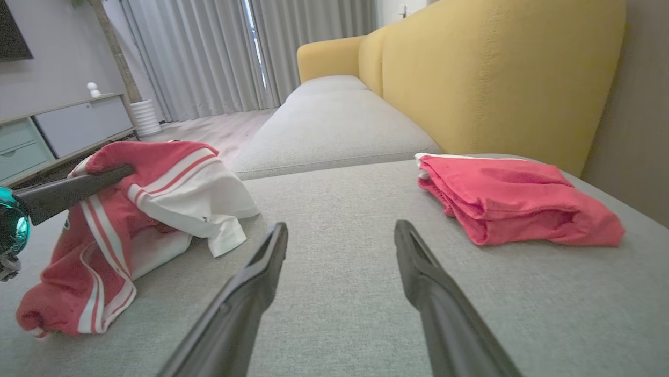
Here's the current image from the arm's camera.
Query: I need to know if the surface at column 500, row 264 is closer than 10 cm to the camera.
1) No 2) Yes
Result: 1
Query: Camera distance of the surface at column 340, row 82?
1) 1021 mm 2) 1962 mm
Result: 2
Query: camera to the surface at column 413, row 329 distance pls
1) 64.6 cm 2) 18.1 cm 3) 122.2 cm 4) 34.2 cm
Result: 2
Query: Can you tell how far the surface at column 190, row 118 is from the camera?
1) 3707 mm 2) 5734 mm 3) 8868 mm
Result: 1
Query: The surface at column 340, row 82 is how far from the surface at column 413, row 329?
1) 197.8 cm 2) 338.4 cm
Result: 1
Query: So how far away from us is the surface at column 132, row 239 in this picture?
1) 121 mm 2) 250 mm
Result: 2
